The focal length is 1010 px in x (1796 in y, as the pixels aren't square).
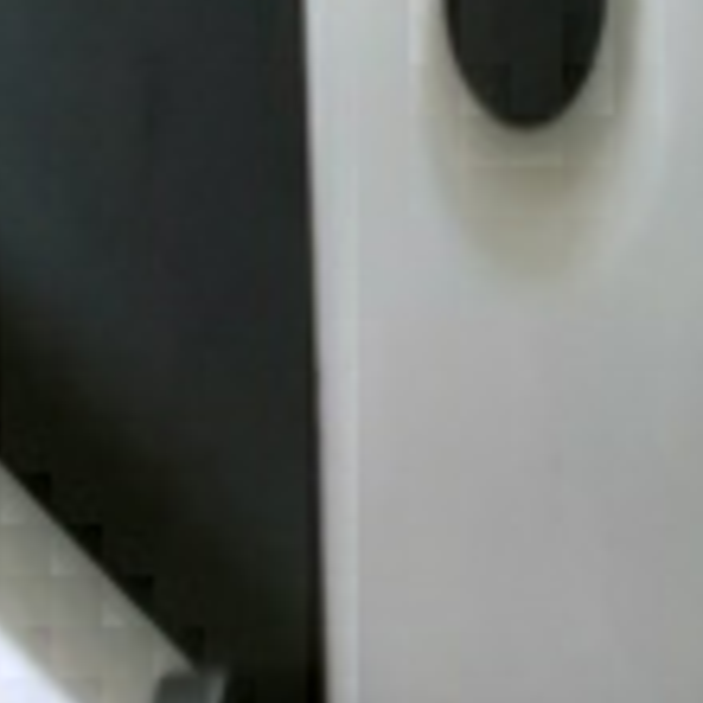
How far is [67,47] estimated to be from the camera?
8.73 inches

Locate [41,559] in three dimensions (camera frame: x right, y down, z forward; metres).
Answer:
(-0.062, 0.023, 0.215)

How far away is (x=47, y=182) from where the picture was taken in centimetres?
22.8

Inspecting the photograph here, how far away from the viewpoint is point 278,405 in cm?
23.6

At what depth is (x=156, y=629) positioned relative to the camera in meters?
0.24

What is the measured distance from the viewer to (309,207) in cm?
22.7

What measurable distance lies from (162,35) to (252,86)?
0.02 m

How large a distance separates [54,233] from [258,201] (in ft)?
0.14

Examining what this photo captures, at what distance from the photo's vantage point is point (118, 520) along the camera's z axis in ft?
0.80

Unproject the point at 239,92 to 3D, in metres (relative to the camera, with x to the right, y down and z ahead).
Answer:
(-0.024, -0.032, 0.222)

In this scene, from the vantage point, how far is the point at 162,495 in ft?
0.79

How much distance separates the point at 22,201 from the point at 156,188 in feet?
0.09

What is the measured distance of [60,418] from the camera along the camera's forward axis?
238mm

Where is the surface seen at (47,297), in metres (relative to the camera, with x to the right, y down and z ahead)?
(-0.066, -0.007, 0.233)

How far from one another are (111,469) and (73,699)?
5.4 cm

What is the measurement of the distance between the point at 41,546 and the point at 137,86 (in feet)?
0.19

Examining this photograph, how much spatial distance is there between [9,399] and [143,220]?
1.51 inches

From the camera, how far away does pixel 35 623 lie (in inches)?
7.55
